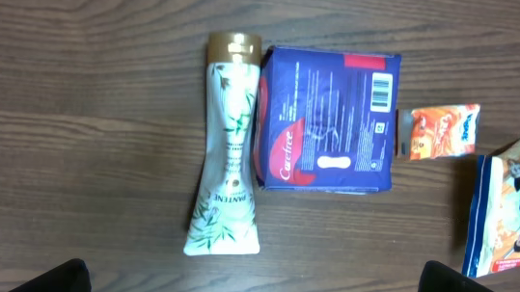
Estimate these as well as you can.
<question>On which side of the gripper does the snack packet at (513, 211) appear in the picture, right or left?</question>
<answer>right</answer>
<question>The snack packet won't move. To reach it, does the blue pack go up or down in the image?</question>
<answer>down</answer>
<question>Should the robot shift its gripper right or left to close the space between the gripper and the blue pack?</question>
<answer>right</answer>
